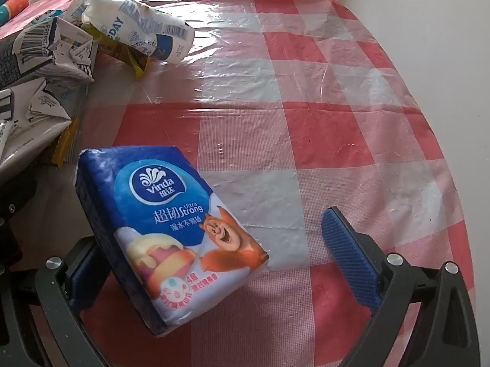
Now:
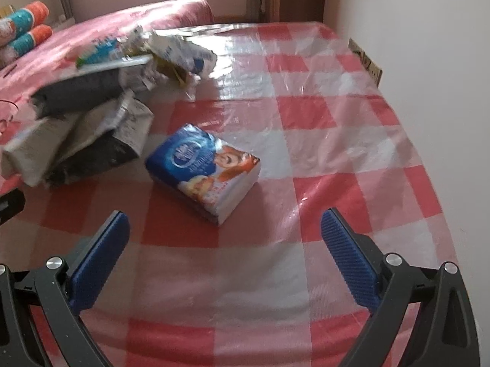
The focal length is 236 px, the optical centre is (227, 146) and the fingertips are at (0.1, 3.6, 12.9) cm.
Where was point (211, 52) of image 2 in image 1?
[186, 25]
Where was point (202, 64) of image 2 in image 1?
[171, 44]
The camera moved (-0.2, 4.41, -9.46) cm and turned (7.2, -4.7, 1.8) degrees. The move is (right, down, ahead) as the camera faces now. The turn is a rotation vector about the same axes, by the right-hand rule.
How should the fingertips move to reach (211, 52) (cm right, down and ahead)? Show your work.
Match in image 1: (186, 25)
Lens distortion: too large to triangulate
Estimated depth ≈ 28.2 cm
Right of the camera ≈ -2.0 cm
Down from the camera ≈ -12.0 cm
Offset = (right, down, depth) − fingertips = (-2.0, -12.0, 28.2) − (0.1, 3.6, 12.9) = (-2.1, -15.6, 15.3) cm
Would closing now pinch that exact spot? no
